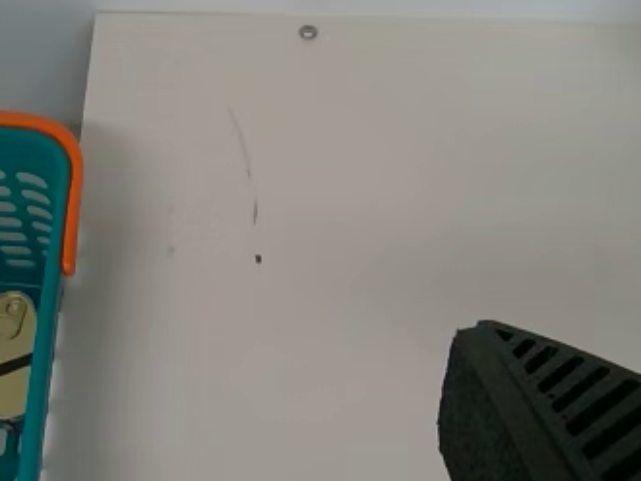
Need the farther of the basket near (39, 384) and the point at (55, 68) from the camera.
the point at (55, 68)
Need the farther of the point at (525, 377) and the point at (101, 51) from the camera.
the point at (101, 51)
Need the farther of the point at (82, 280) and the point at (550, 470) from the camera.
the point at (82, 280)
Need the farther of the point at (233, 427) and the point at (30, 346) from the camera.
the point at (30, 346)
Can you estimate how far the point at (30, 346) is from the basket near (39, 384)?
18.5 cm
